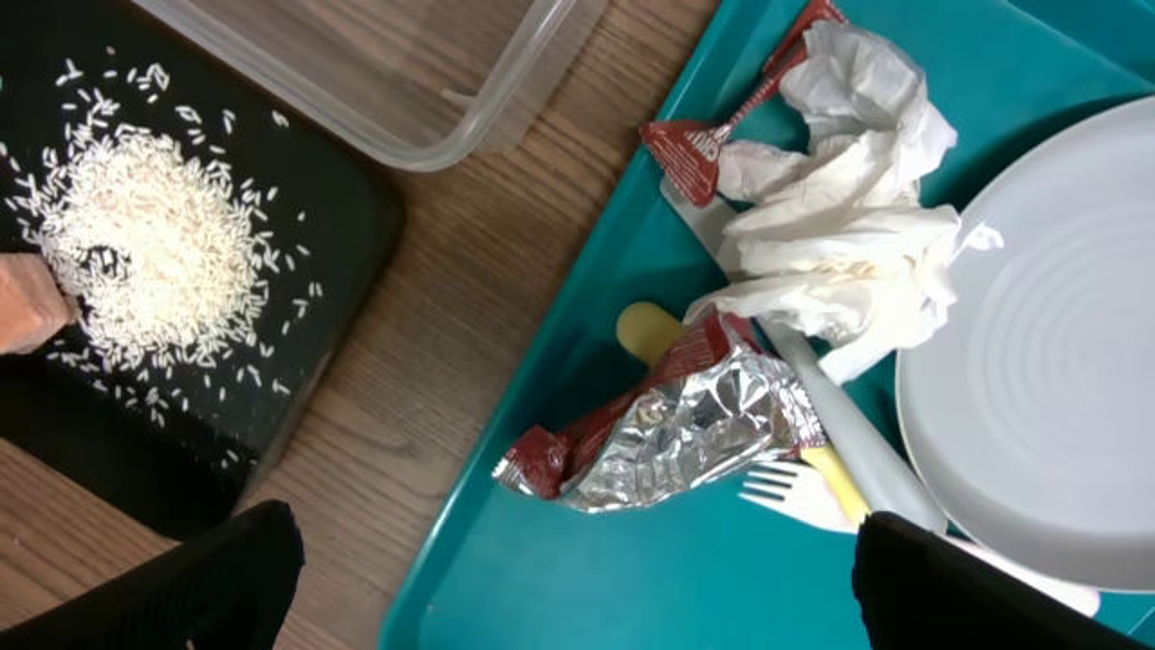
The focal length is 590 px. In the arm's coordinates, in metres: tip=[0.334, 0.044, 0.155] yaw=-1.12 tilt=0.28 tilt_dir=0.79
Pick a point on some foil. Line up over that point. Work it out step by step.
Foil: pixel (695, 425)
Where the gripper would land: (613, 338)
Error right in the image ≈ 0.030 m
Error up in the image ≈ -0.017 m
Image right, in the arm's axes = (cos(yaw), sin(yaw)) = (cos(-1.12), sin(-1.12)) = (0.436, -0.900)
Image up, in the arm's axes = (-sin(yaw), cos(yaw)) = (0.900, 0.436)
Move = error right × image right + error up × image up = 0.030 × (0.436, -0.900) + (-0.017) × (0.900, 0.436) = (-0.002, -0.034) m
Goal = tip + move = (0.334, 0.044) + (-0.002, -0.034) = (0.332, 0.010) m
Distance to move = √((-0.002)² + (-0.034)²) = 0.034 m
Lined up already (within 0.02 m)? 0.034 ≥ 0.02, so no
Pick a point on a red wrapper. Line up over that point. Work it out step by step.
Red wrapper: pixel (695, 154)
Where the gripper would land: (613, 338)
Error right in the image ≈ 0.028 m
Error up in the image ≈ 0.072 m
Image right, in the arm's axes = (cos(yaw), sin(yaw)) = (cos(-1.12), sin(-1.12)) = (0.436, -0.900)
Image up, in the arm's axes = (-sin(yaw), cos(yaw)) = (0.900, 0.436)
Move = error right × image right + error up × image up = 0.028 × (0.436, -0.900) + 0.072 × (0.900, 0.436) = (0.077, 0.006) m
Goal = tip + move = (0.334, 0.044) + (0.077, 0.006) = (0.411, 0.050) m
Distance to move = √(0.077² + 0.006²) = 0.077 m
Lined up already (within 0.02 m)? 0.077 ≥ 0.02, so no
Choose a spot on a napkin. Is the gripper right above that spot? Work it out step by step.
Napkin: pixel (849, 199)
Where the gripper would land: (613, 338)
Error right in the image ≈ 0.077 m
Error up in the image ≈ 0.057 m
Image right, in the arm's axes = (cos(yaw), sin(yaw)) = (cos(-1.12), sin(-1.12)) = (0.436, -0.900)
Image up, in the arm's axes = (-sin(yaw), cos(yaw)) = (0.900, 0.436)
Move = error right × image right + error up × image up = 0.077 × (0.436, -0.900) + 0.057 × (0.900, 0.436) = (0.085, -0.044) m
Goal = tip + move = (0.334, 0.044) + (0.085, -0.044) = (0.419, 0.000) m
Distance to move = √(0.085² + (-0.044)²) = 0.096 m
Lined up (within 0.02 m)? 0.096 ≥ 0.02, so no
